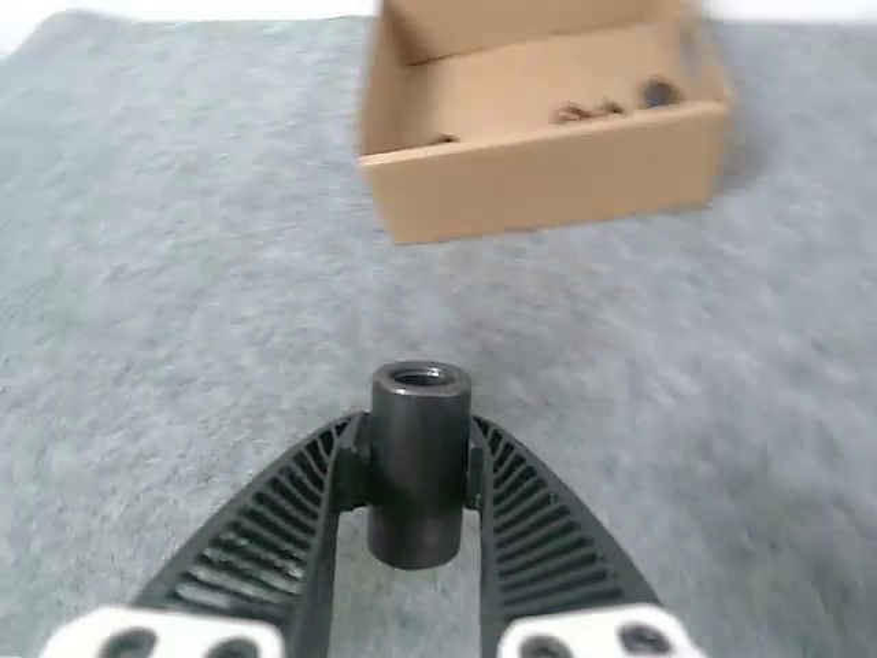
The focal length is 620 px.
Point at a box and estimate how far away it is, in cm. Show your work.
Position in the image: (467, 154)
Opposite edges: (361, 121), (725, 121)
Size in the image = 725 - 361 = 364 px
Actual size ≈ 19.5 cm
Depth = focal length * actual size / size in the image = 620 * 19.5 / 364 = 33.2 cm
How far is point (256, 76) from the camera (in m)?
0.518
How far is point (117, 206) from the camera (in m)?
0.460
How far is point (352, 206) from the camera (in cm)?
41.0
